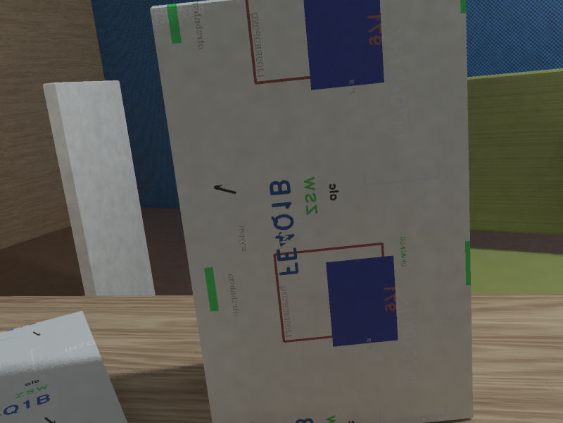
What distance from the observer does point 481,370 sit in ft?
0.77

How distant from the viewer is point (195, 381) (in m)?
0.25

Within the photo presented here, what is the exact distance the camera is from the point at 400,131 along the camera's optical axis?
0.577ft

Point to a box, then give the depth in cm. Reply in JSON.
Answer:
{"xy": [324, 204], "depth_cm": 18.1}

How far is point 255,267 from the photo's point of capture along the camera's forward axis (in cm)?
18.6

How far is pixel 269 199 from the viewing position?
181mm

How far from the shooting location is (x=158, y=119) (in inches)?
159.49

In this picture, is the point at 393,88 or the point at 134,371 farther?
the point at 134,371

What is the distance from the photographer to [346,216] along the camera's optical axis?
182 millimetres

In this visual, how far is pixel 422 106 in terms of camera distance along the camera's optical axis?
0.571 ft

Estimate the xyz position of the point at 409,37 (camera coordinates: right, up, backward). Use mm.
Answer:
(41, 56, -169)

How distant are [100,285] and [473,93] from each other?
1.44 m

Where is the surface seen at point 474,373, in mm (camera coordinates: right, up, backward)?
(85, -71, -232)

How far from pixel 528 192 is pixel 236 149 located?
1.10 metres

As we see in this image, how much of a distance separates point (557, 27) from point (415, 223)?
294.3 centimetres

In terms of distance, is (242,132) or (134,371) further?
(134,371)

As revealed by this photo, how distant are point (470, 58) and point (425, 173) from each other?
2.98m

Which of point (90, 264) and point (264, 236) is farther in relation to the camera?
point (90, 264)
